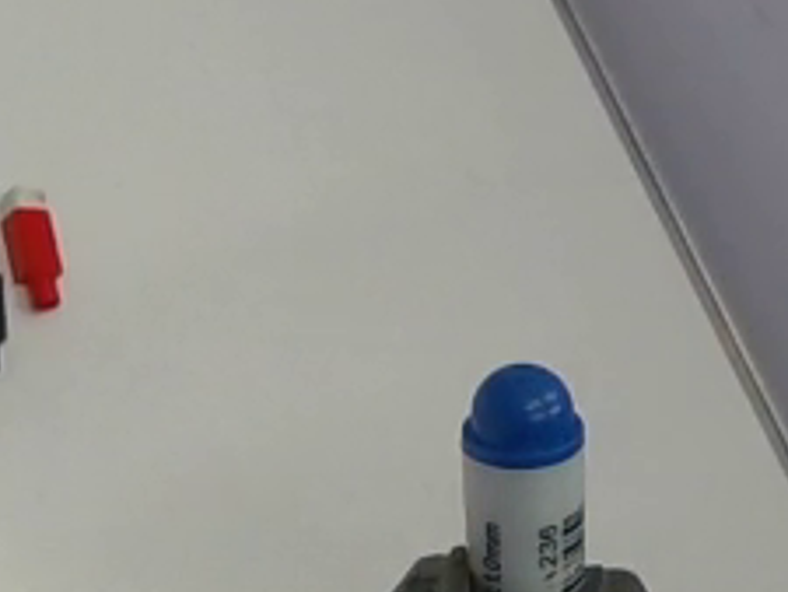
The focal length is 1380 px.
1. the blue cap at x=523, y=425, width
About 1.1cm.
2. distance from camera to the blue cap at x=523, y=425?
About 13.2cm.
